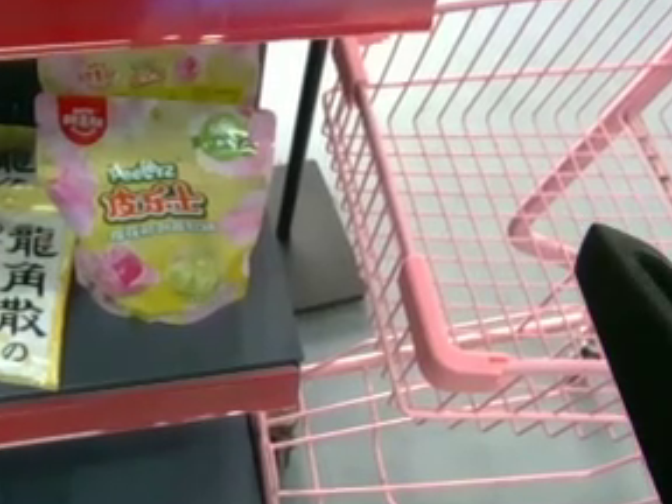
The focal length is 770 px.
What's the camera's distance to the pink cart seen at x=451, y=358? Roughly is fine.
0.44 meters
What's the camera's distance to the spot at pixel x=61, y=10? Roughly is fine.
0.28 meters
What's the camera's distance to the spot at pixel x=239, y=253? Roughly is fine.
0.61 meters
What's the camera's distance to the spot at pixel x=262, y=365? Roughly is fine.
0.65 meters
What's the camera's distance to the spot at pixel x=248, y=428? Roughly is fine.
1.02 meters
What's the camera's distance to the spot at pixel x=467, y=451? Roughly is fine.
1.17 meters
